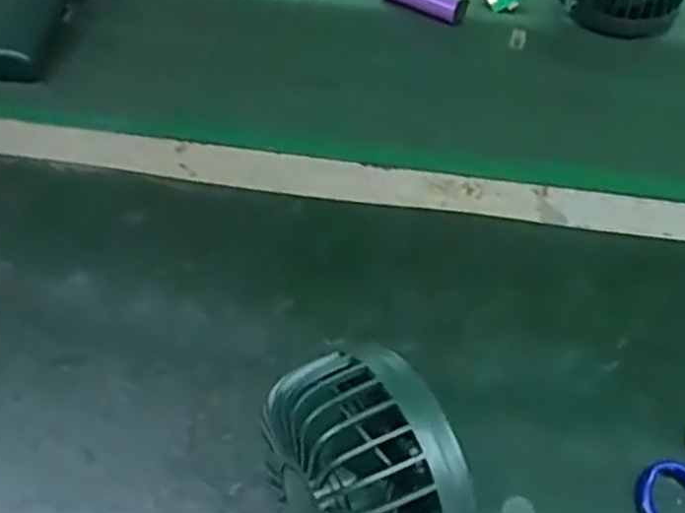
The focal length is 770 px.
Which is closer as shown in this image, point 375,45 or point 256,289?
point 256,289

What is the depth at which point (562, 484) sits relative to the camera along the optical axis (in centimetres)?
37.6

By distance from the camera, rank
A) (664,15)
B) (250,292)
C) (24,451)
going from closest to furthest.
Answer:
1. (24,451)
2. (250,292)
3. (664,15)

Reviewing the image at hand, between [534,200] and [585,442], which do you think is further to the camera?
[534,200]

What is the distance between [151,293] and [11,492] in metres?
0.126

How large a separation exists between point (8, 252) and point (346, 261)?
0.203 metres

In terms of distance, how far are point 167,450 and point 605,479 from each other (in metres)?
0.224

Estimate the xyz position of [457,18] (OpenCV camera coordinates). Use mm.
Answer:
(89, -183, 595)

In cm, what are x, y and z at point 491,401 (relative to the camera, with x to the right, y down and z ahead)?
(7.9, 7.7, 40.4)

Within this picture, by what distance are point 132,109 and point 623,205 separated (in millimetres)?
364

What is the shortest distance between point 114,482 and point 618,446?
256 millimetres

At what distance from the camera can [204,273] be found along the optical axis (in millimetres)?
461

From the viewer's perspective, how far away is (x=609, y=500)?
1.208 ft

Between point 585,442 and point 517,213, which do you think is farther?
point 517,213

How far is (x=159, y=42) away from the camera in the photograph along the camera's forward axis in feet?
1.981

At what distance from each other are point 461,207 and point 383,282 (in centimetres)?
7.9

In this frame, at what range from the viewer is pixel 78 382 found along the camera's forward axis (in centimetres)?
42.8

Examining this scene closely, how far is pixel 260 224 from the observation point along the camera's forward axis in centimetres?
47.9

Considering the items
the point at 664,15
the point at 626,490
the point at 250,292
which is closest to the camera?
the point at 626,490

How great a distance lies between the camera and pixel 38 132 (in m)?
0.532

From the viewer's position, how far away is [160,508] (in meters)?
0.387

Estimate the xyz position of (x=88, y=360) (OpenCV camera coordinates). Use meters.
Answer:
(-0.139, 0.057, 0.434)

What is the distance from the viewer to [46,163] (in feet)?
1.705
